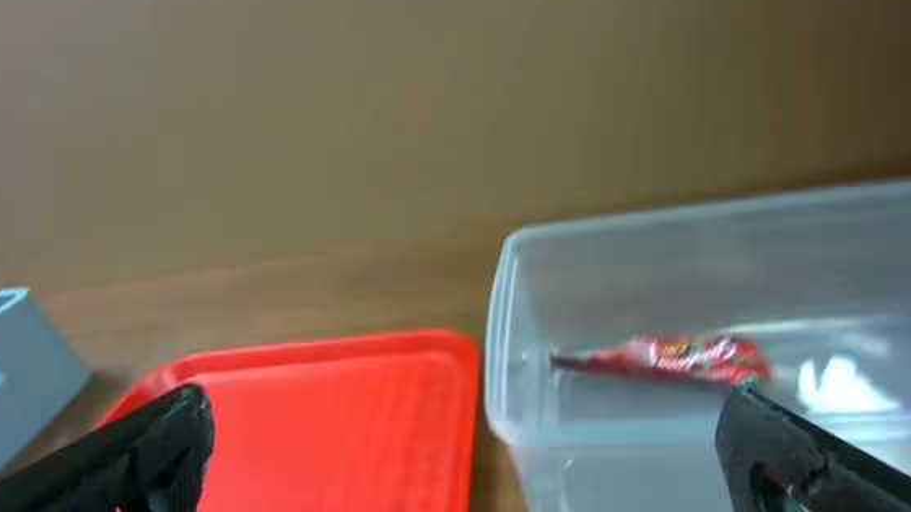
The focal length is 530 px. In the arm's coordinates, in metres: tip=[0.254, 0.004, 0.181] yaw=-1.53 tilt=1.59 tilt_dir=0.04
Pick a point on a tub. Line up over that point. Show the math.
Tub: at (731, 244)
Going straight down, the gripper lands: below the image
Error right in the image ~ 0.156 m
Error up in the image ~ 0.243 m
Image right, in the arm's axes = (cos(yaw), sin(yaw)) = (cos(-1.53), sin(-1.53)) = (0.041, -0.999)
Image up, in the arm's axes = (-sin(yaw), cos(yaw)) = (0.999, 0.041)
Move = error right * image right + error up * image up = 0.156 * (0.041, -0.999) + 0.243 * (0.999, 0.041) = (0.249, -0.146) m
New position = tip + move = (0.254, 0.004) + (0.249, -0.146) = (0.503, -0.142) m
Distance to move = sqrt(0.249**2 + (-0.146)**2) = 0.289 m
Already lined up (within 0.02 m)? 0.289 >= 0.02, so no
